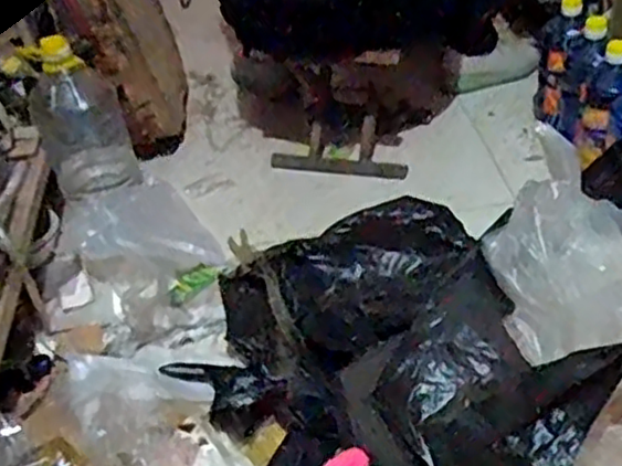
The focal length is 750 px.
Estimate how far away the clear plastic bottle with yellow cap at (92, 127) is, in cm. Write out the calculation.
Endpoints: (50, 35), (102, 192)
Real span: about 29.8 cm
Span in the image = sqrt((102 - 50)^2 + (192 - 35)^2) = 165 px
Distance = focal length * real span / span in the image = 750 * 29.8 / 165 = 135.5 cm
